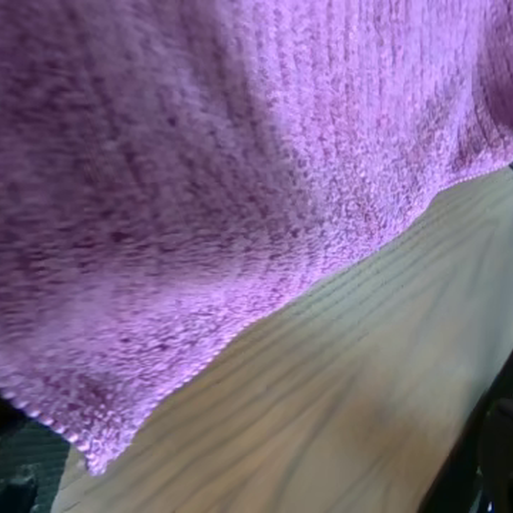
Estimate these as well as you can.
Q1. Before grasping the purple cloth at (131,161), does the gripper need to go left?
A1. Yep

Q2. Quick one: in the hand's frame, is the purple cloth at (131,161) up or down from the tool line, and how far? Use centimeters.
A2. Up by 5.0 cm

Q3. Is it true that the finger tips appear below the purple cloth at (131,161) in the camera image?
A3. Yep

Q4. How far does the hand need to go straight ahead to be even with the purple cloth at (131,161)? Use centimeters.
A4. 1.6 cm

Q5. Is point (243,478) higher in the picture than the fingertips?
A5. Nope

